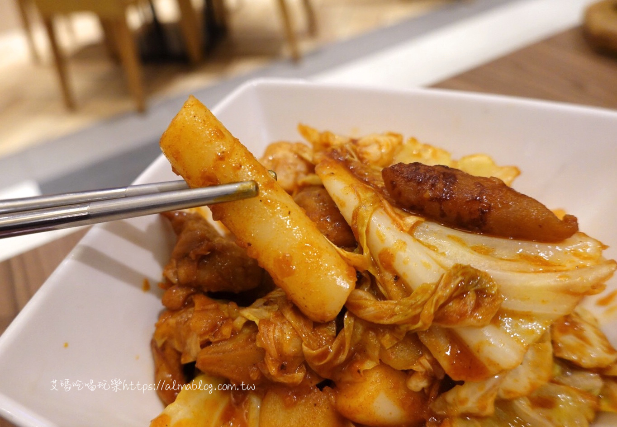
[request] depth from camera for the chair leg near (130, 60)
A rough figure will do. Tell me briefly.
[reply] Close to 8 feet.
